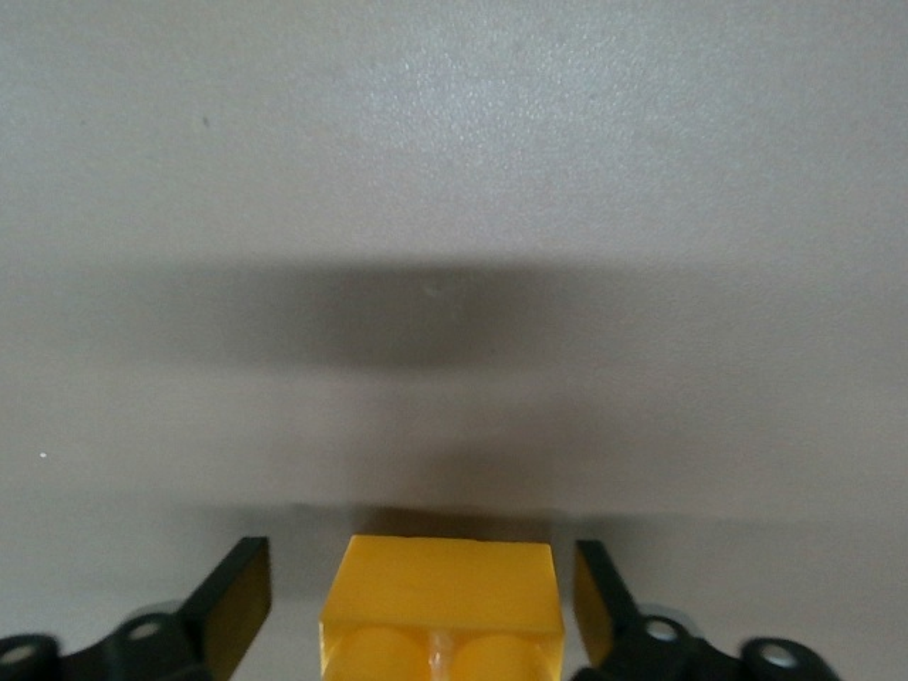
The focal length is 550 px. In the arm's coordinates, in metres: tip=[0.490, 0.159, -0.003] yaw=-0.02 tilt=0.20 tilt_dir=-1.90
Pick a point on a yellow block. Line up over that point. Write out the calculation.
Yellow block: pixel (420, 609)
Where the gripper would land: (423, 554)
Offset right in the image ≈ 0.003 m
Offset up in the image ≈ 0.002 m
Image right, in the arm's axes = (cos(yaw), sin(yaw)) = (cos(-0.02), sin(-0.02)) = (1.000, -0.020)
Image up, in the arm's axes = (-sin(yaw), cos(yaw)) = (0.020, 1.000)
Move = offset right × image right + offset up × image up = 0.003 × (1.000, -0.020) + 0.002 × (0.020, 1.000) = (0.003, 0.002) m
New position = tip + move = (0.490, 0.159) + (0.003, 0.002) = (0.493, 0.161) m
Distance to move = √(0.003² + 0.002²) = 0.004 m
Lined up already (within 0.02 m)? 0.004 < 0.02, so yes
